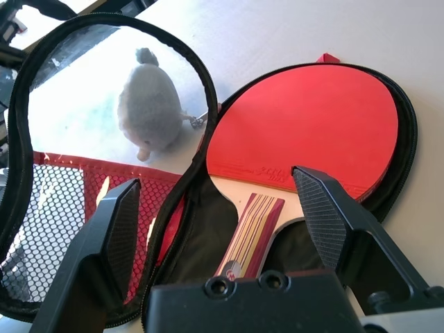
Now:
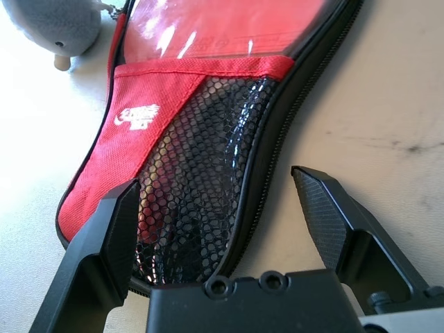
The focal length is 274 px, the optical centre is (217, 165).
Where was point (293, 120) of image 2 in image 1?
hidden
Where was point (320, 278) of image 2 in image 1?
on the gripper
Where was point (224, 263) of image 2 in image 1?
out of view
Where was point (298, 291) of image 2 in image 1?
on the gripper
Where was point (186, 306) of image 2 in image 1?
on the gripper
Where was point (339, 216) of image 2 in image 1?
on the gripper
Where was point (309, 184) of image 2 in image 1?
on the gripper
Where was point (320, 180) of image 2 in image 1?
on the gripper
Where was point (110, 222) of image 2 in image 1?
on the gripper
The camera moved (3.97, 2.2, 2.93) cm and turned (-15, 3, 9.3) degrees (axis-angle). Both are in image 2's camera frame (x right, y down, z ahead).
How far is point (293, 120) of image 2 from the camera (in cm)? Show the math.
Match in image 1: hidden, so can't triangulate
Depth ≈ 14.6 cm
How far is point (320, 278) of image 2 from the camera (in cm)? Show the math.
Match in image 1: it moves with the camera, so can't triangulate
Depth ≈ 6.4 cm
